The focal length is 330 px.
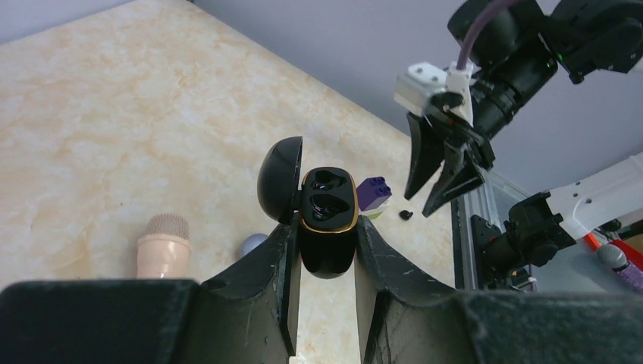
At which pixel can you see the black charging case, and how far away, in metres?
[327, 203], 0.127 metres

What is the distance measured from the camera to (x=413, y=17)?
2.132 feet

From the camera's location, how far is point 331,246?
118 millimetres

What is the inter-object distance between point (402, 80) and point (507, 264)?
413mm

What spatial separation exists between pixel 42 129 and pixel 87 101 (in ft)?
0.216

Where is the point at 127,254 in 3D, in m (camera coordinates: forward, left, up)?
(0.325, 0.200, -0.072)

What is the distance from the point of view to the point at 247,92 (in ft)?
1.881

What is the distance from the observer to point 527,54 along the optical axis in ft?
1.081

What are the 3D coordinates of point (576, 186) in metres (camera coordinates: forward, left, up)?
(0.467, -0.360, -0.007)

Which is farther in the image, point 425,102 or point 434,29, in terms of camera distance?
point 434,29

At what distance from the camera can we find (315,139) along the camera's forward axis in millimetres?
581

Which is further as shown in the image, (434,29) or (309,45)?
(309,45)

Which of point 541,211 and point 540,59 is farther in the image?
point 541,211

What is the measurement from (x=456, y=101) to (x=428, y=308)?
0.920 ft

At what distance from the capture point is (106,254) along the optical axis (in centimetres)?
31.5

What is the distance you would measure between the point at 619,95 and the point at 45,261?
0.950 meters

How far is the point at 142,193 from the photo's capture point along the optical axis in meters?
0.370

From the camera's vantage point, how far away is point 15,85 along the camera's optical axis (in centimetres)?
37.9
